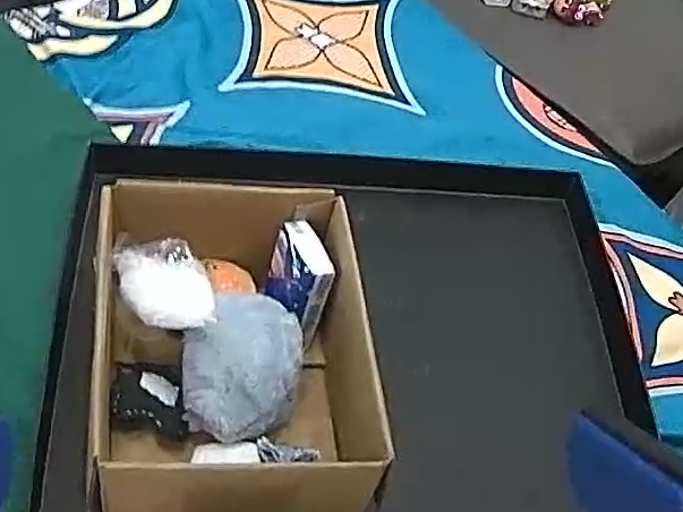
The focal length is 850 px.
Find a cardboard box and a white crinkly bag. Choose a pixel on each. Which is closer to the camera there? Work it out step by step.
Cardboard box: pixel (237, 495), depth ≈ 42.5 cm
White crinkly bag: pixel (163, 290), depth ≈ 48.8 cm
Depths: 42.5 < 48.8
Answer: cardboard box
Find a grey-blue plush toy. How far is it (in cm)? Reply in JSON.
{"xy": [242, 376], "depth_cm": 47.4}
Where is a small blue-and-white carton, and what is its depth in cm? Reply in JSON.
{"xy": [301, 274], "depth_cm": 53.0}
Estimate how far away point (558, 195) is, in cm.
70.9
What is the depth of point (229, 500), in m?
0.426
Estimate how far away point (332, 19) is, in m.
0.855
